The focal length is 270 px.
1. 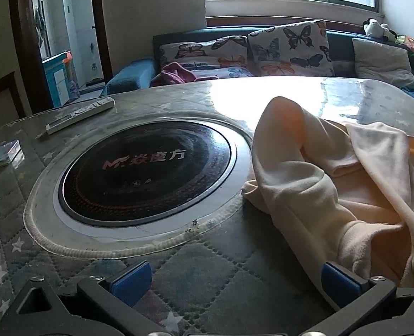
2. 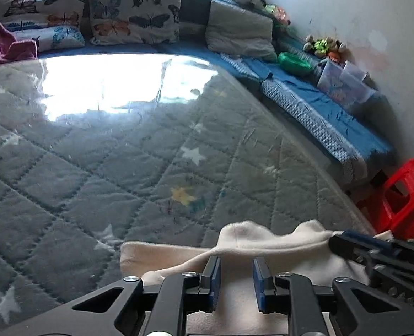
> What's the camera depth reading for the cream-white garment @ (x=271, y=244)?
18.2 centimetres.
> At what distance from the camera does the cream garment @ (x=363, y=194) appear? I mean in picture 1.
21.3 centimetres.
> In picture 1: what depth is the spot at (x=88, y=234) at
23.4 centimetres.
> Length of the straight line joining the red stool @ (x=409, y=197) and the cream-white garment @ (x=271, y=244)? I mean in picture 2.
128.9 centimetres.
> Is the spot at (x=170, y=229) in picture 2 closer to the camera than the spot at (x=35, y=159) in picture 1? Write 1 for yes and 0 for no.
1
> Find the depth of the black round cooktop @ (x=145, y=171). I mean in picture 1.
31.8 centimetres.
